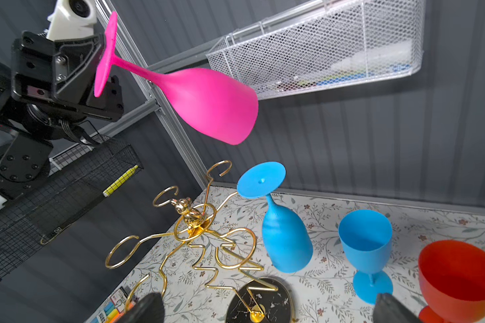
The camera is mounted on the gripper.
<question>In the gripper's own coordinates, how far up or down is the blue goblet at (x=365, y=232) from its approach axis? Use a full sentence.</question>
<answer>The up/down move of the end effector in its own frame that lines it up with the blue goblet at (x=365, y=232) is 18.4 centimeters down.</answer>
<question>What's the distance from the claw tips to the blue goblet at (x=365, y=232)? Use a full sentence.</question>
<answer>The separation between the fingertips and the blue goblet at (x=365, y=232) measures 37.2 centimeters.</answer>
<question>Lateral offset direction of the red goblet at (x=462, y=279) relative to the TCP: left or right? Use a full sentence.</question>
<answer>To center on the red goblet at (x=462, y=279), the arm must translate right.</answer>
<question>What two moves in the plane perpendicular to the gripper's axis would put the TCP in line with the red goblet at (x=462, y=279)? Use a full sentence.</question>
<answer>The sideways and vertical offset from the gripper's axis to the red goblet at (x=462, y=279) is 28.1 centimeters right and 17.6 centimeters down.</answer>
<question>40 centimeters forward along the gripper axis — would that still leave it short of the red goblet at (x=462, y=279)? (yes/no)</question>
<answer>no</answer>
